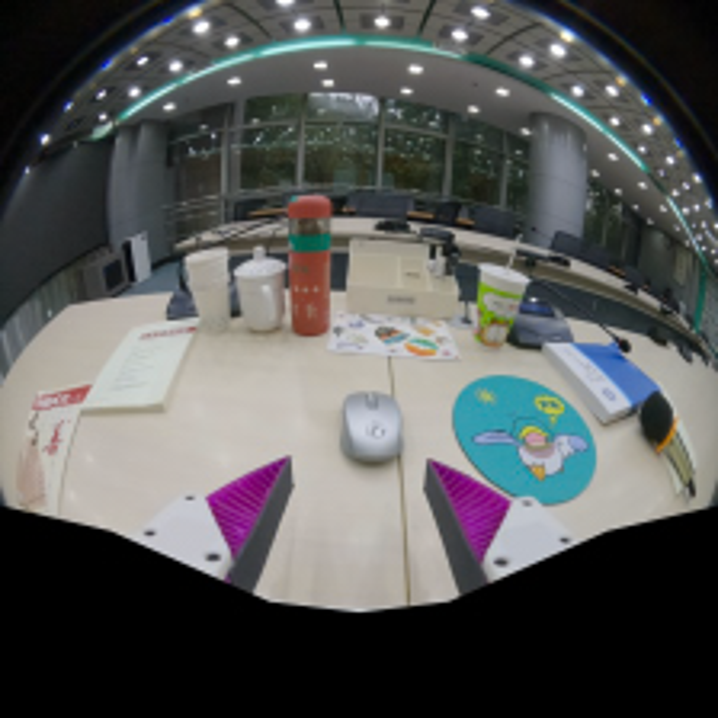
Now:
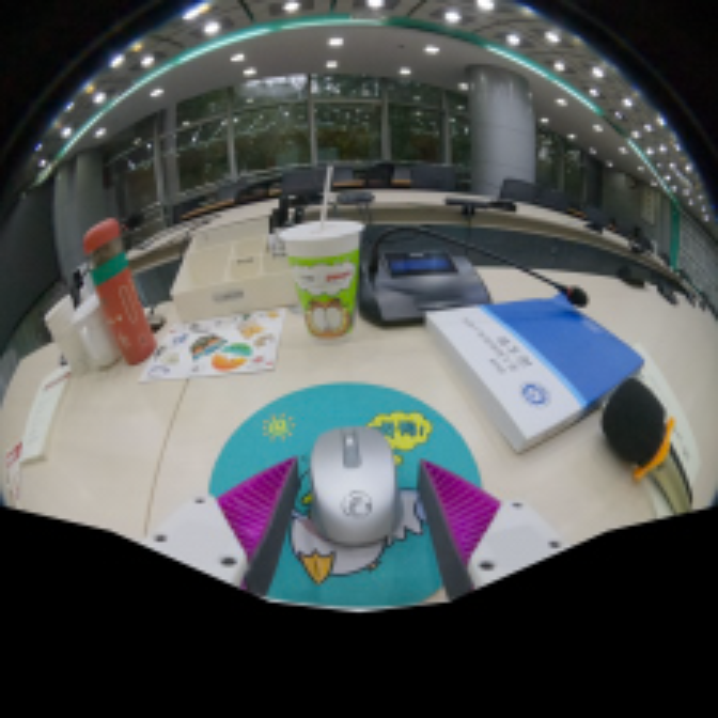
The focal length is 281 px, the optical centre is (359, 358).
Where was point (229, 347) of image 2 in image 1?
[414, 340]
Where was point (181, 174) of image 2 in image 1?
[241, 172]
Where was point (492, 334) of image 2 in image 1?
[582, 361]
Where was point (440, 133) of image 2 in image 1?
[498, 175]
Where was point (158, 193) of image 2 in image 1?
[222, 186]
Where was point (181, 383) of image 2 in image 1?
[383, 359]
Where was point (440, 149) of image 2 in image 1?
[494, 190]
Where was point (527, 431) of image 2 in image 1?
[609, 410]
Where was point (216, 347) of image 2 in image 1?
[402, 338]
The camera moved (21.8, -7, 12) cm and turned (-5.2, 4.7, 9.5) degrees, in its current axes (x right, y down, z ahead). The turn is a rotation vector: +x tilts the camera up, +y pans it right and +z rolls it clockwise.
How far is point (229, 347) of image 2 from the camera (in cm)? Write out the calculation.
In image 1: (414, 340)
Lens distortion: too large to triangulate
Estimated depth ~ 34.7 cm
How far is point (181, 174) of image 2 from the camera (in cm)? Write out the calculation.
In image 1: (241, 172)
Lens distortion: too large to triangulate
Estimated depth ~ 327.2 cm
